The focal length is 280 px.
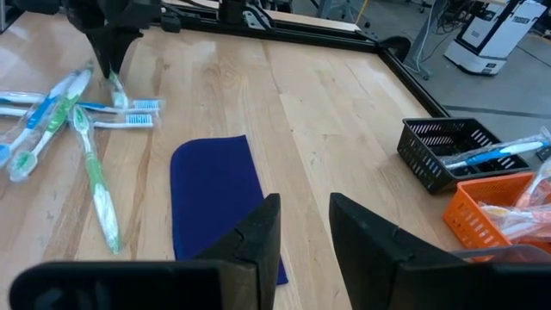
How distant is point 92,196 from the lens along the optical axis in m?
0.273

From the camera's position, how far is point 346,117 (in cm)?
47.0

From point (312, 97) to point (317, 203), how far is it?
0.743 feet

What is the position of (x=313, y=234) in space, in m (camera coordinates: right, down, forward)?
(0.040, 0.084, 0.300)

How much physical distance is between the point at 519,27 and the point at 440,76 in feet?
3.089

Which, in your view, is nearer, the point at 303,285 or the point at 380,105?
the point at 303,285

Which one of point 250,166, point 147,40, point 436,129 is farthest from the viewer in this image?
point 147,40

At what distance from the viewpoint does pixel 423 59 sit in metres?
2.977

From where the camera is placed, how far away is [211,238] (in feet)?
0.887

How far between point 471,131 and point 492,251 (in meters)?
0.279

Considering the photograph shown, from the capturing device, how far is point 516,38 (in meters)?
2.965

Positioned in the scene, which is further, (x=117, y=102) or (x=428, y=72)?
(x=428, y=72)

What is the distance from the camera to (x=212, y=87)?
446mm

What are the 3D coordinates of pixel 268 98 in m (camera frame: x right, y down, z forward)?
(-0.014, -0.095, 0.458)

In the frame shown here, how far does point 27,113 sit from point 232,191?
25.1 centimetres

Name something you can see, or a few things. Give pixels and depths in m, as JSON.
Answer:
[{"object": "flat dark blue mat", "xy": [217, 194], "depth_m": 0.307}]

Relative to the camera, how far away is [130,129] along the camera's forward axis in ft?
1.136

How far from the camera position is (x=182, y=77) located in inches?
17.58
